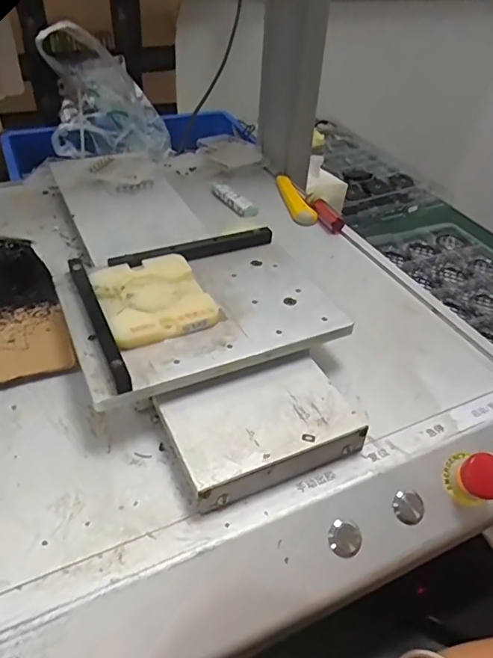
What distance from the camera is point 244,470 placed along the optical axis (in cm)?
30.3

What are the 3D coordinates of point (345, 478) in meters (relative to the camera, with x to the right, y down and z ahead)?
(0.063, 0.096, 0.327)

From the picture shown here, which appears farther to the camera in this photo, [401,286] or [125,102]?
[125,102]

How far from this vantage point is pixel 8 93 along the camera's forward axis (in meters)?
0.888

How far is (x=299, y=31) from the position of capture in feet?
1.847

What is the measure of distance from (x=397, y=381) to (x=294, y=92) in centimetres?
39.3

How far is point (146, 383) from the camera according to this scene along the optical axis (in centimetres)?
32.8

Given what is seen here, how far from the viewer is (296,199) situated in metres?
0.612

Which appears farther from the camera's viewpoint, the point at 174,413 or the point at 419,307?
the point at 419,307

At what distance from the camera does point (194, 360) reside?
347 mm

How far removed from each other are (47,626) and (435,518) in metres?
0.235

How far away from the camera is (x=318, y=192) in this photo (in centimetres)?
78.0

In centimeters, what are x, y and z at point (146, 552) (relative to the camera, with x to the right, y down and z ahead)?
(-5.6, 12.5, 28.5)

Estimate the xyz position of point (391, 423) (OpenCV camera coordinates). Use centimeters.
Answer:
(10.3, 6.7, 36.3)

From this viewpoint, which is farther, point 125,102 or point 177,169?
point 125,102

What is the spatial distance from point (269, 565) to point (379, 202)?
0.748m

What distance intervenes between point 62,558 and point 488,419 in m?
0.296

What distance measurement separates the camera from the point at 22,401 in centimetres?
36.5

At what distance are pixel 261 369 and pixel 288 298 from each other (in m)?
0.069

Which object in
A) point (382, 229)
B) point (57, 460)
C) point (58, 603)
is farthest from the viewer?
point (382, 229)

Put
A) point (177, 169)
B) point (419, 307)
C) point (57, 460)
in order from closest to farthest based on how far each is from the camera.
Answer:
1. point (57, 460)
2. point (419, 307)
3. point (177, 169)

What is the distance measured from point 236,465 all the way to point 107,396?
9.1 cm

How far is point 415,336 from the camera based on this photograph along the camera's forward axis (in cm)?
43.6
